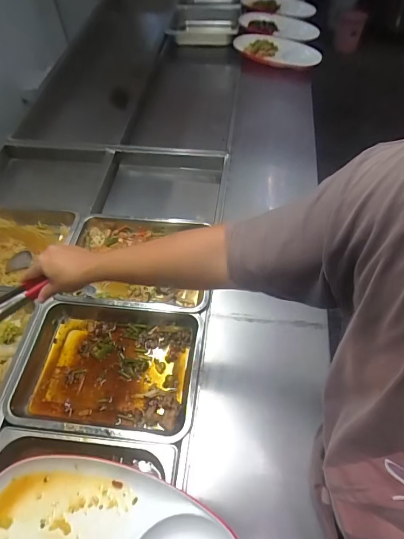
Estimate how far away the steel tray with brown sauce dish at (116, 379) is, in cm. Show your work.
Endpoints: (8, 379), (197, 378)
Actual size: about 38.1 cm
Apparent size = sqrt((197 - 8)^2 + (379 - 378)^2) = 189 px
Focal length: about 360 px
Distance from the camera = focal length * actual size / apparent size = 360 * 38.1 / 189 = 72.6 cm
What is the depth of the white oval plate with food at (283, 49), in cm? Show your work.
Endpoints: (232, 44), (322, 59)
Actual size: about 34.4 cm
Apparent size = sqrt((322 - 232)^2 + (59 - 44)^2) = 91 px
Distance from the camera = focal length * actual size / apparent size = 360 * 34.4 / 91 = 136.1 cm
